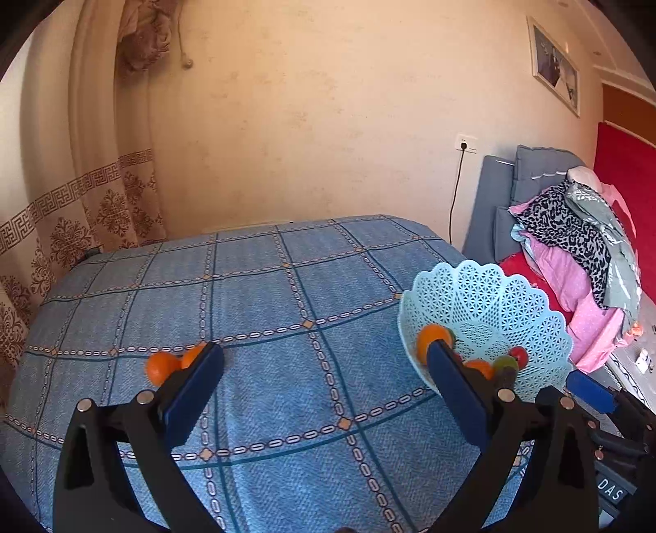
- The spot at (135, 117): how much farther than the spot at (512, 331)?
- Approximately 35.7 cm.
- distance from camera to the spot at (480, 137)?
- Approximately 110.1 cm.
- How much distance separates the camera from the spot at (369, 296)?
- Approximately 32.9 cm.
